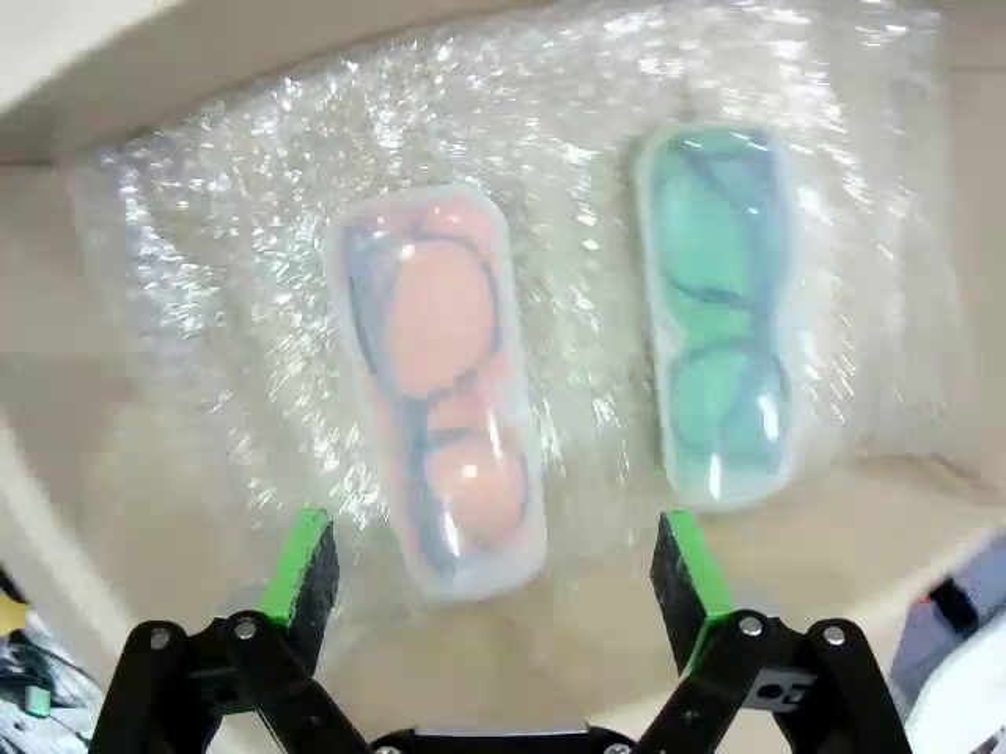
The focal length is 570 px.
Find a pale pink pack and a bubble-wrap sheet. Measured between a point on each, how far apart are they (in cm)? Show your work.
Pale pink pack: at (437, 385), depth ≈ 22.3 cm
Bubble-wrap sheet: at (519, 142), depth ≈ 19.1 cm
Gap in the image plane ≈ 9.3 cm
Depth gap = 22.3 − 19.1 = 3.2 cm
Total distance = √(gap in the image plane² + depth gap²) = √(9.3² + 3.2²) = 9.8 cm
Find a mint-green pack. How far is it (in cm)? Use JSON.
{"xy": [722, 314], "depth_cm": 20.4}
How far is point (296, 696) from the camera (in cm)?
7.5
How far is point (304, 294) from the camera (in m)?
0.201
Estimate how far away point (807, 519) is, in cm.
24.4
